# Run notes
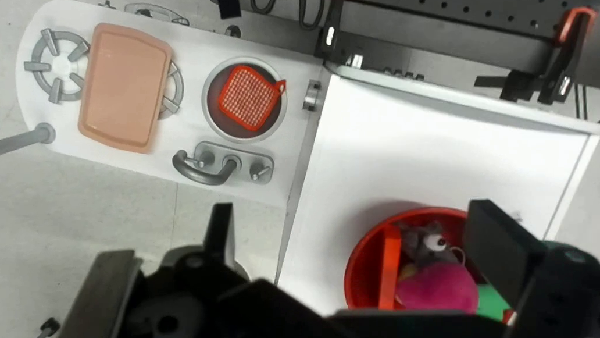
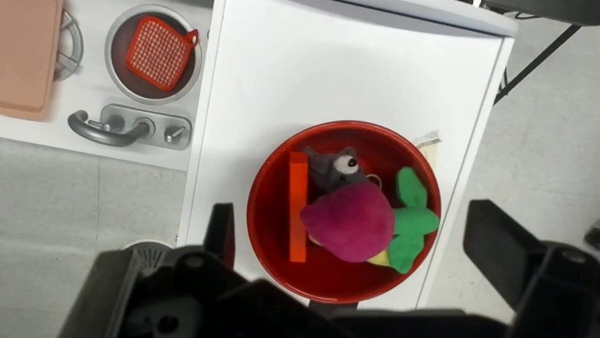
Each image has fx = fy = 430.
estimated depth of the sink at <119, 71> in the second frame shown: 73 cm
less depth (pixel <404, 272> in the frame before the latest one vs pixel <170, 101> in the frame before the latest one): Pixel <404, 272> in the frame before the latest one
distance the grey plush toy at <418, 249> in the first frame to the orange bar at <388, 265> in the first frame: 3 cm
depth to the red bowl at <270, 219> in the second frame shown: 37 cm
